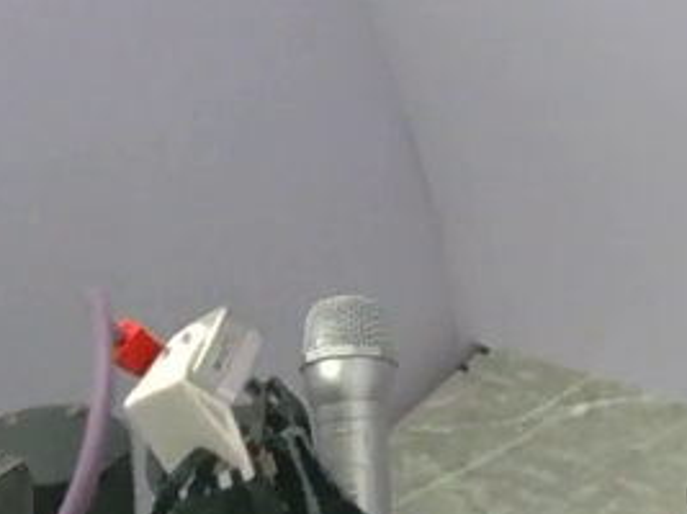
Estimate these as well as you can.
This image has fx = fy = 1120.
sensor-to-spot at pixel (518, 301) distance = 103.2 cm
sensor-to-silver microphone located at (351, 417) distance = 52.9 cm
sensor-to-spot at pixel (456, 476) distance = 93.0 cm
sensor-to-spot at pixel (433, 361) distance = 109.5 cm
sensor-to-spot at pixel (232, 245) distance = 91.5 cm
